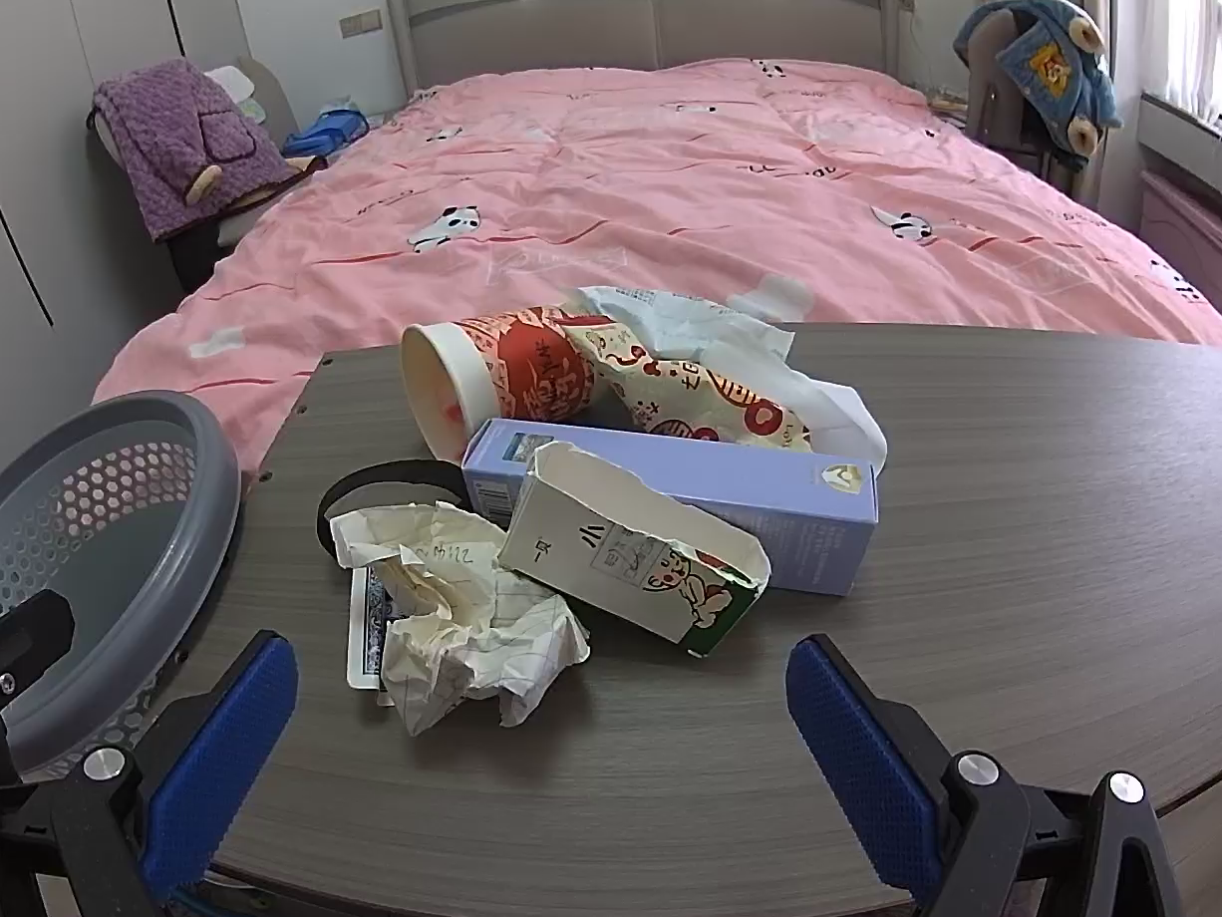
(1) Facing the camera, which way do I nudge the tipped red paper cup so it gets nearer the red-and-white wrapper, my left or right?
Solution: Left.
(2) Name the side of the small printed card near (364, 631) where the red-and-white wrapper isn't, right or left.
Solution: Left.
